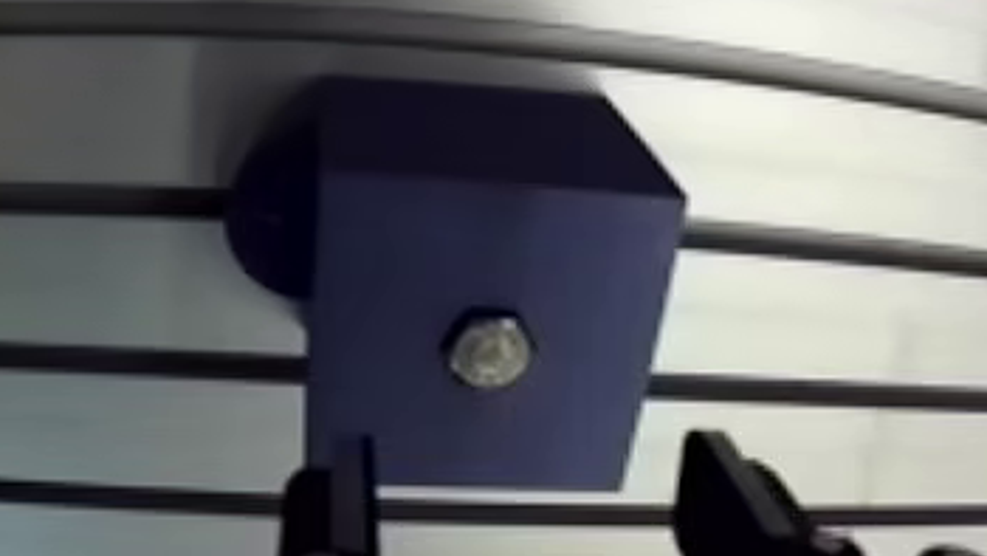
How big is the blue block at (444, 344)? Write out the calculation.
Real size: about 9.6 cm
Opposite edges: (435, 487), (463, 87)
Size in the image = sqrt((463 - 435)^2 + (487 - 87)^2) = 401 px
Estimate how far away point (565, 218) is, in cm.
21.2
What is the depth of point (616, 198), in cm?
21.0
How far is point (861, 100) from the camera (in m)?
0.270
